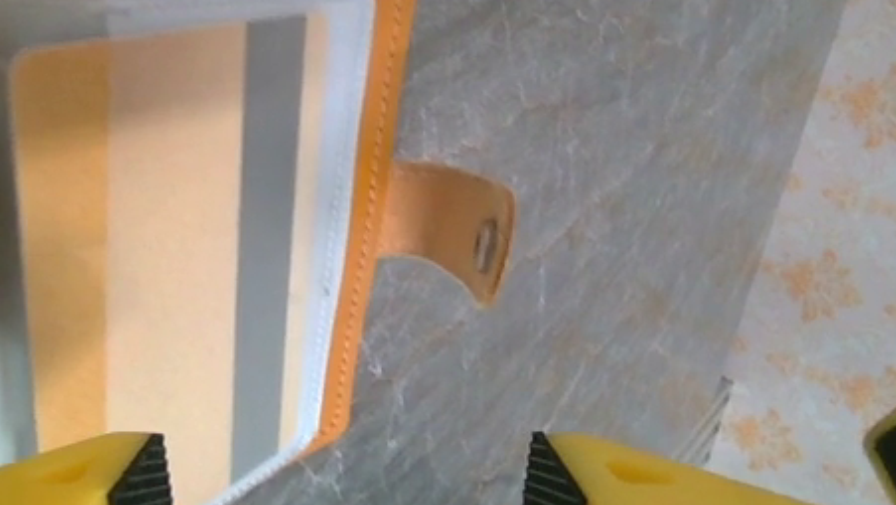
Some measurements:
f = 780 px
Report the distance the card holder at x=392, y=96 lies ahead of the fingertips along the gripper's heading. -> Around 7.5 cm.
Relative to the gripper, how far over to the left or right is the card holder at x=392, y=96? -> 0.9 cm right.
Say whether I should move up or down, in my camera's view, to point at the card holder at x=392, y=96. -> Up.
